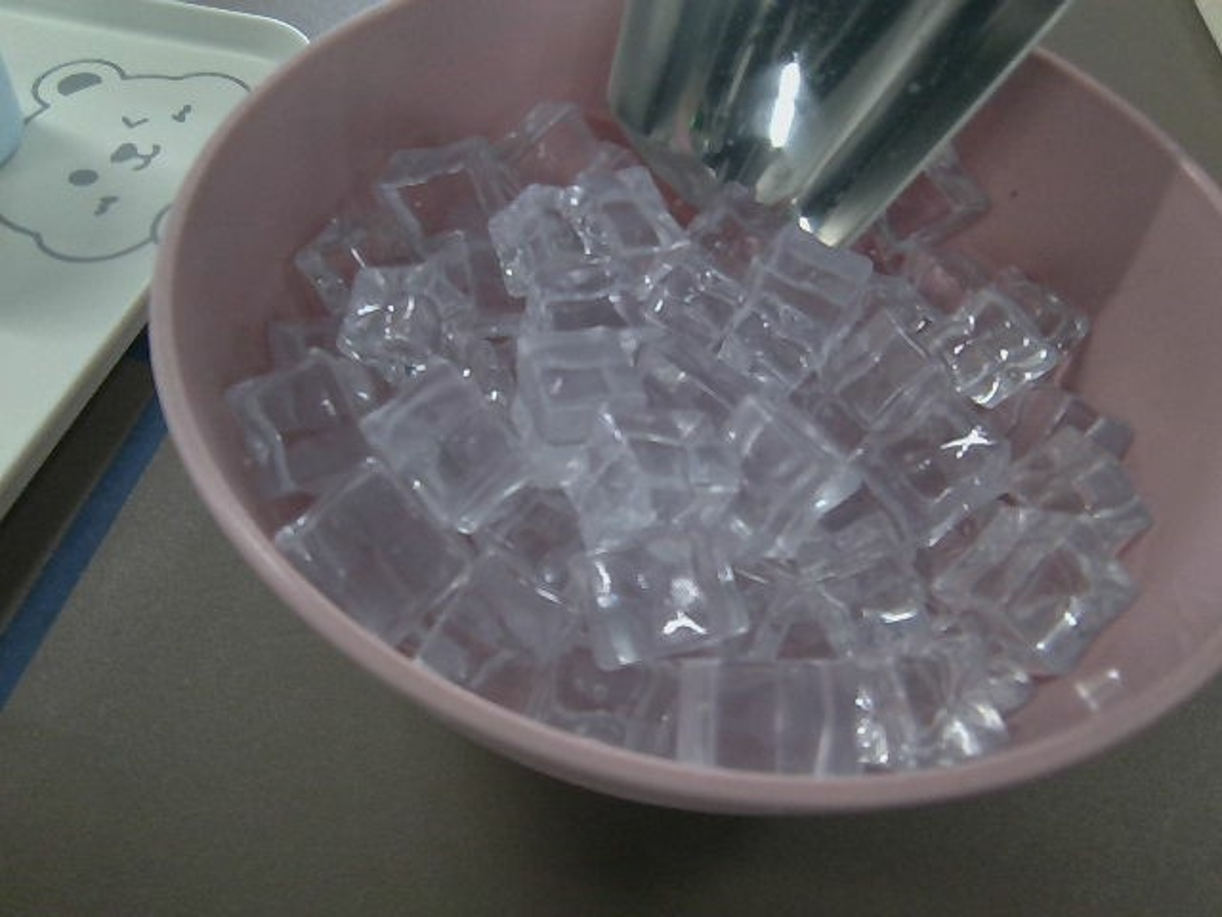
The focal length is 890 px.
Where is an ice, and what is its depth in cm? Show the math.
Location: (367, 543)
Edge pixels: (321, 497), (436, 609)
Size in the image = √((436 − 321)² + (609 − 497)²) = 161 px
Actual size ≈ 2.7 cm
Depth = focal length × actual size / size in the image = 890 × 2.7 / 161 = 14.9 cm
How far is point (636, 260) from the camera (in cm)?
19.8
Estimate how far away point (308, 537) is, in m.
0.141
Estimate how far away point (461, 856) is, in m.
0.188
